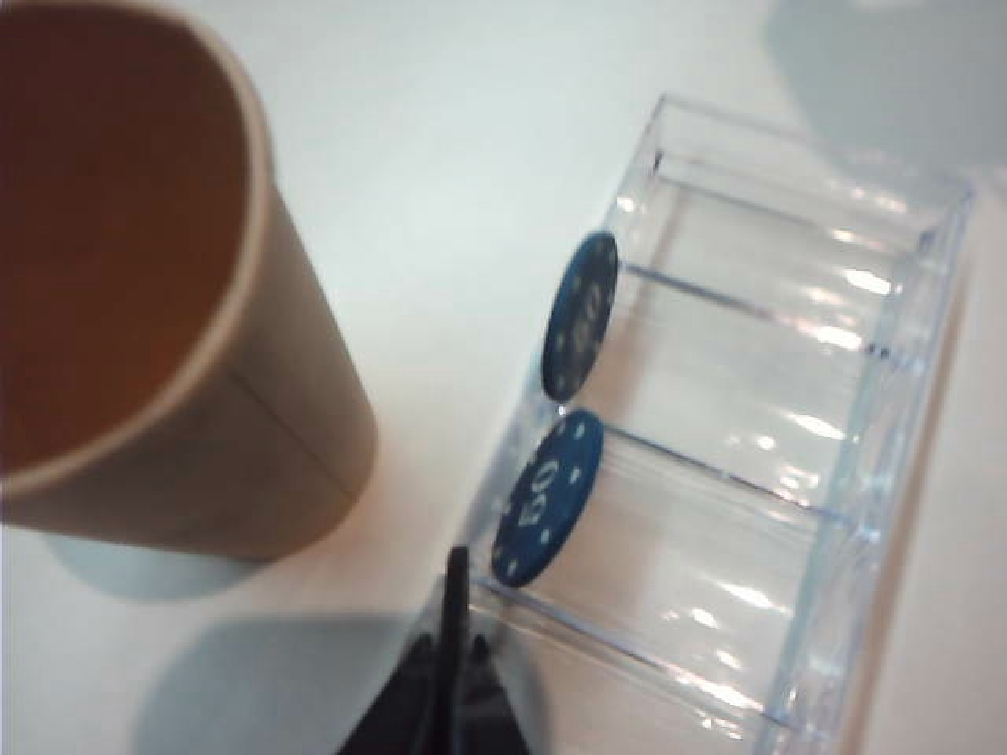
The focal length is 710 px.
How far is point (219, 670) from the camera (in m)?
0.155
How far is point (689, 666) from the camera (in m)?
0.149
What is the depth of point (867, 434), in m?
0.166
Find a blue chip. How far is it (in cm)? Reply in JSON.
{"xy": [551, 494], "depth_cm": 13.4}
